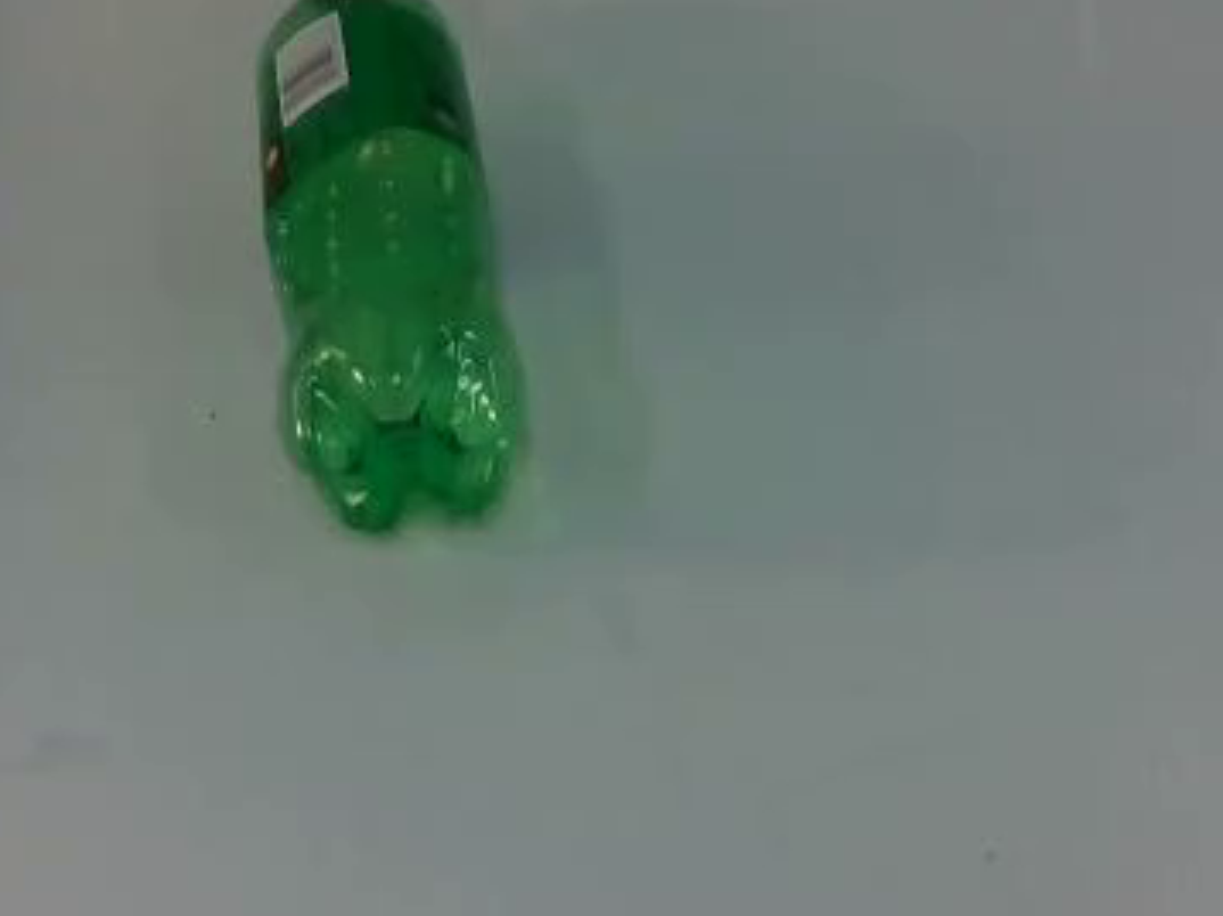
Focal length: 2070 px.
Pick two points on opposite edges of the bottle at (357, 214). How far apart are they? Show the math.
Actual span ≈ 6.0 cm
Opposite edges: (268, 223), (486, 201)
Span in the image = √((486 − 268)² + (223 − 201)²) = 219 px
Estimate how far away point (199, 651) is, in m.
0.52
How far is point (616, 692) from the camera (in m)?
0.50
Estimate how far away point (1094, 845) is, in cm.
45.7
